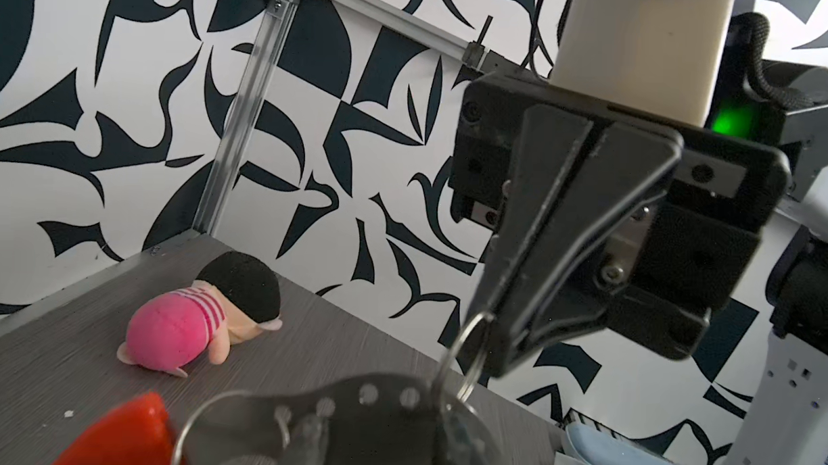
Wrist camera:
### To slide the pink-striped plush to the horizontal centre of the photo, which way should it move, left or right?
Right.

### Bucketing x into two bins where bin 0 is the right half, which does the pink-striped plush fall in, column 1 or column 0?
Column 1.

